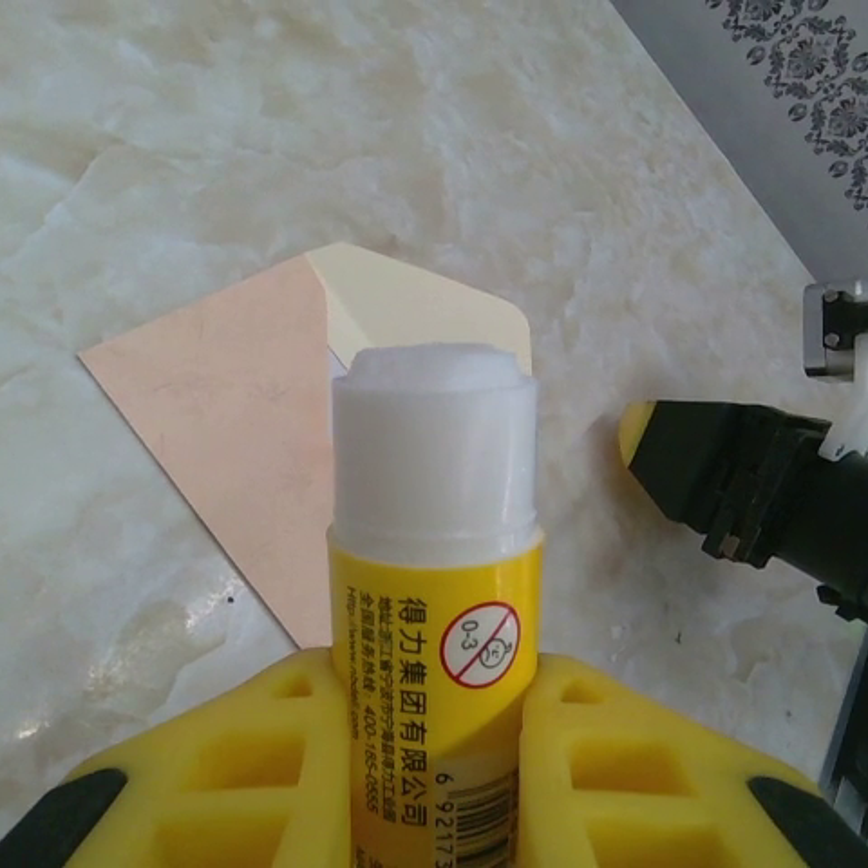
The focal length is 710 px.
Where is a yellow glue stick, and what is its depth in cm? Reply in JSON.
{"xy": [434, 537], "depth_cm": 7.3}
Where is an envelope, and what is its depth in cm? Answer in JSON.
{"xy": [217, 384], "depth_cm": 27.4}
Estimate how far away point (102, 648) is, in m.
0.22
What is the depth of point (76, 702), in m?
0.21
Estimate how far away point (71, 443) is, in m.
0.24
